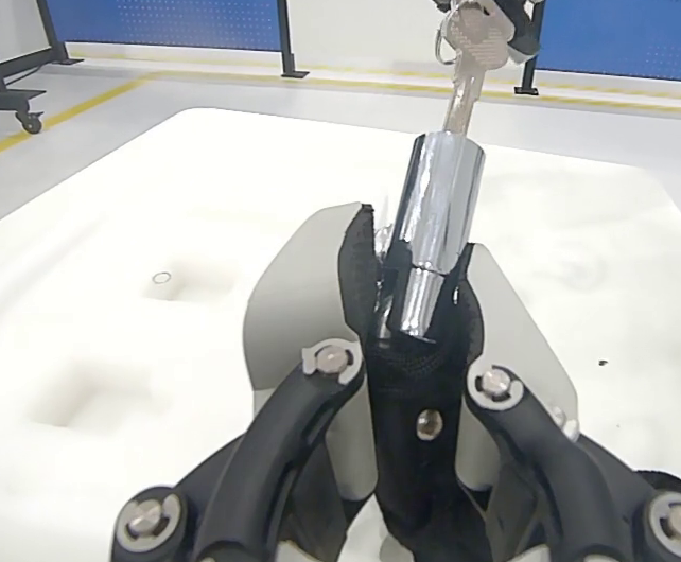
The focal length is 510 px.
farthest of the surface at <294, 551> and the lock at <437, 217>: The lock at <437, 217>.
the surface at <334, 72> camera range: 313 centimetres.
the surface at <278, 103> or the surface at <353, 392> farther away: The surface at <278, 103>.
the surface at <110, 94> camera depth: 289 centimetres.
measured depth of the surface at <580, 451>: 7 centimetres.
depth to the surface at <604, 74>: 266 centimetres.
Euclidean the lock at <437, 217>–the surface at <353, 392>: 5 centimetres.
